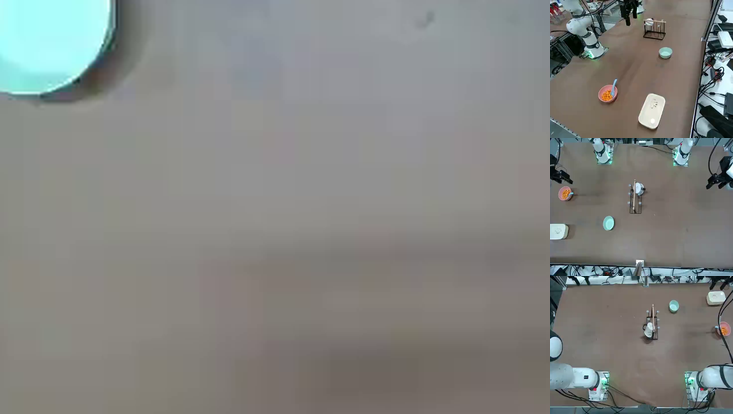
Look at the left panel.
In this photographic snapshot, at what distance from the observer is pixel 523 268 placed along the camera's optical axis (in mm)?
555

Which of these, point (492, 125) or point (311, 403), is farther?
point (311, 403)

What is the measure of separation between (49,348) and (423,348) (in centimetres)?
29.0

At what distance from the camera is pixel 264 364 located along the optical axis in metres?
0.592

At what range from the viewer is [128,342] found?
1.984 feet

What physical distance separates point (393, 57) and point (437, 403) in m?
0.261

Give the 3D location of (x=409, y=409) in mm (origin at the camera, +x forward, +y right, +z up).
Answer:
(581, 104, -156)

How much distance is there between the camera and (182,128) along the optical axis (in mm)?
576

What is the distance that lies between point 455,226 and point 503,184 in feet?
0.151

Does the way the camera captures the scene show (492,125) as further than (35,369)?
No

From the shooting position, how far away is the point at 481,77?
541mm

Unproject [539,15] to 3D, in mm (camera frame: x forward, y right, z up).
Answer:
(529, 184, 133)

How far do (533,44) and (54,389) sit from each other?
17.49 inches

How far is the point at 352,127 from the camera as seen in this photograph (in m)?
0.558

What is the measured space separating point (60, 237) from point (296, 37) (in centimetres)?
23.0

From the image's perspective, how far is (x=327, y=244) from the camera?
22.55 inches

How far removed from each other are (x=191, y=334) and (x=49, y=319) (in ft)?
0.366

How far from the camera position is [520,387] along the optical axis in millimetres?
567

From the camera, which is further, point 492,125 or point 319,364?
point 319,364

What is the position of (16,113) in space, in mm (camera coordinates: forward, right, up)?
(590, -185, 66)

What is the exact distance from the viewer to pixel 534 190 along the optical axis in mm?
546
